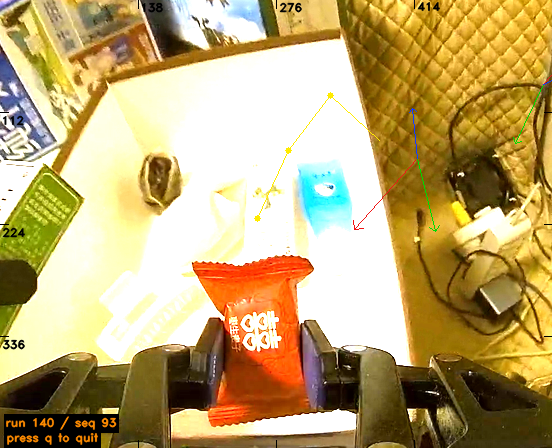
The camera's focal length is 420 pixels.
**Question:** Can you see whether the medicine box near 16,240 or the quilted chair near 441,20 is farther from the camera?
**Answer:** the quilted chair

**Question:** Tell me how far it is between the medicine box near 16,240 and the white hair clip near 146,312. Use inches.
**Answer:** 6.5 inches

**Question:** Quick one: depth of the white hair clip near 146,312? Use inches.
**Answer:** 12.4 inches

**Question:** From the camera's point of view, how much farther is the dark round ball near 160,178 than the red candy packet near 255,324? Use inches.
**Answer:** 10.4 inches

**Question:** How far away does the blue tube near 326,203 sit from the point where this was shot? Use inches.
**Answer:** 14.7 inches

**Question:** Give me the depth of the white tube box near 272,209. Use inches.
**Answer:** 14.1 inches

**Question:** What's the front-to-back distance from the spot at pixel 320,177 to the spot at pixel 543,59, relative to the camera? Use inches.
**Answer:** 7.1 inches

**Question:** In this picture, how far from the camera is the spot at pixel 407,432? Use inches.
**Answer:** 2.5 inches

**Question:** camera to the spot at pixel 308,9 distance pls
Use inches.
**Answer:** 16.8 inches

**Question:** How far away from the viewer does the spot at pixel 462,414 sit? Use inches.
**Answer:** 2.6 inches

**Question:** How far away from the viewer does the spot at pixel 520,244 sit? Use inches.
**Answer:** 21.8 inches

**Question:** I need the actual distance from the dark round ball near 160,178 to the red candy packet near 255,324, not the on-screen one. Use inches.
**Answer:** 11.6 inches

